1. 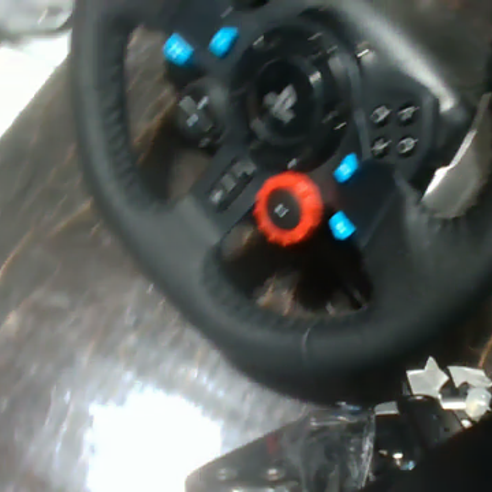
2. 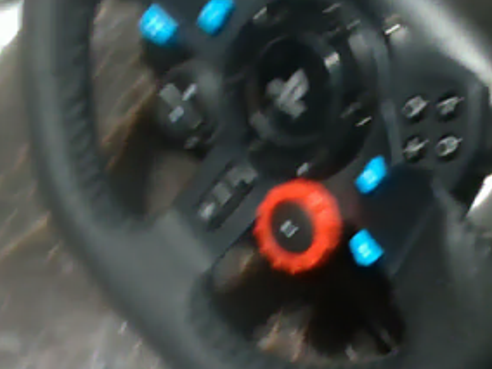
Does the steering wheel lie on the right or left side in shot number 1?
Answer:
Right
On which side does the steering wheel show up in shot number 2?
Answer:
Right
